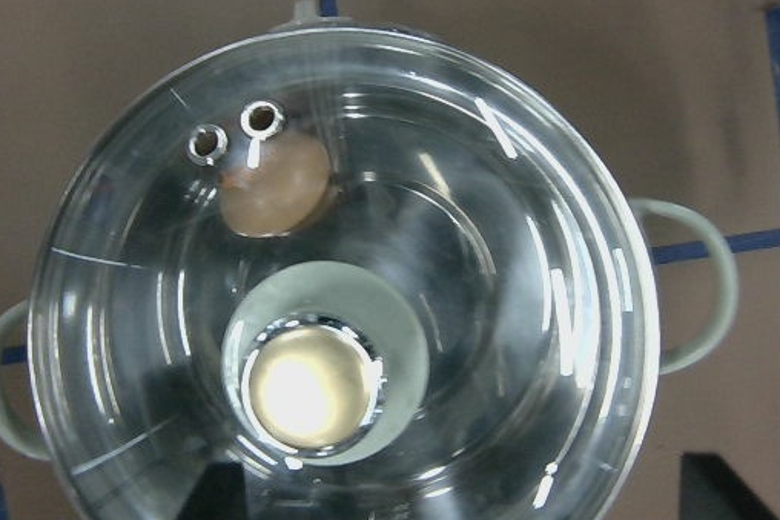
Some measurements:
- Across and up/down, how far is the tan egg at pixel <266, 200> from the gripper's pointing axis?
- Left 7.7 cm, then up 5.0 cm.
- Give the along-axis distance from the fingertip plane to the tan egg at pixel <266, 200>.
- 17.6 cm.
